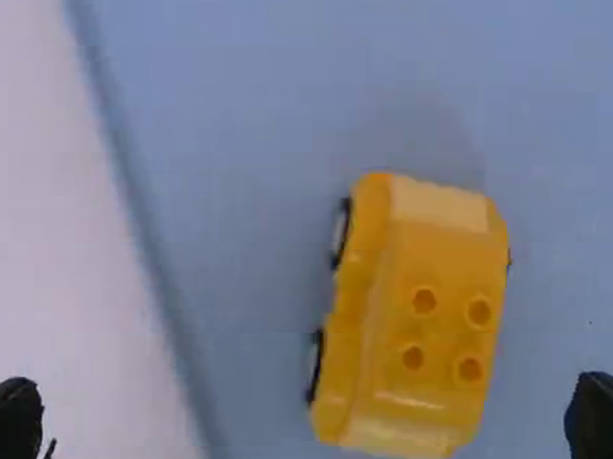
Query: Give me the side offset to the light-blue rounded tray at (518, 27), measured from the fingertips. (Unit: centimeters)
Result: right: 8.7 centimeters
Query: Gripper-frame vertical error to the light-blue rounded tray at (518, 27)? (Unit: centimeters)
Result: up: 3.8 centimeters
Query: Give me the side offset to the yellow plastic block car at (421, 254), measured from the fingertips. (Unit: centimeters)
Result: right: 3.4 centimeters
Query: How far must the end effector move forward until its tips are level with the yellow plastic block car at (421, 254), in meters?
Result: 0.075 meters
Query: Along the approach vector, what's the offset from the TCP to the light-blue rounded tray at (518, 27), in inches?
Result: 6.6 inches
